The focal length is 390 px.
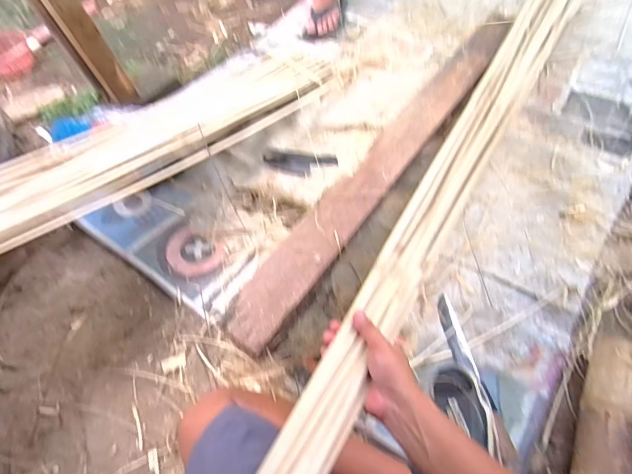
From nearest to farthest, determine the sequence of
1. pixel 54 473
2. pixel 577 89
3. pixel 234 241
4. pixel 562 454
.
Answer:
pixel 562 454, pixel 54 473, pixel 234 241, pixel 577 89

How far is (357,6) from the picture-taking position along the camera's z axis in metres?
1.421

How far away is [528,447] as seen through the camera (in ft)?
2.190

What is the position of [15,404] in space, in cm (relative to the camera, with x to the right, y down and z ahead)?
(-57.0, 31.7, 78.7)

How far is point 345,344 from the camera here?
0.515m

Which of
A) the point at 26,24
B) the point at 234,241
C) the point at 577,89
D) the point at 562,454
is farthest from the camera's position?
the point at 26,24

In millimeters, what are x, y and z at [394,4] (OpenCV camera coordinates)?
(292, -863, 1398)

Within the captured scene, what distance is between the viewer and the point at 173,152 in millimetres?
926

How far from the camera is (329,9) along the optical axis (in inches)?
52.93

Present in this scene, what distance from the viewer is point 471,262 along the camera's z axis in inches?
34.19

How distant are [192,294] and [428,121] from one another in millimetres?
694

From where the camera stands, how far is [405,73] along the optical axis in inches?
48.56

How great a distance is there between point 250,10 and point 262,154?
2.620 ft

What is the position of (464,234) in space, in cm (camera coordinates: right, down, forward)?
(35.4, -0.7, 91.7)

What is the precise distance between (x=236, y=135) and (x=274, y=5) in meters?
0.766

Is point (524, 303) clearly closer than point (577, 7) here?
Yes

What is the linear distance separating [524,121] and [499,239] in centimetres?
42.3

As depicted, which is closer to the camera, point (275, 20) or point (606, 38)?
point (606, 38)

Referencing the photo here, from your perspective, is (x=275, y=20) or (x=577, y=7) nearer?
(x=577, y=7)

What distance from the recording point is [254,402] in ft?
2.155

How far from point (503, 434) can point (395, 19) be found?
4.309 feet

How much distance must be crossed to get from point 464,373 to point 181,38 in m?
1.463

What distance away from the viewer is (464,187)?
0.722 meters
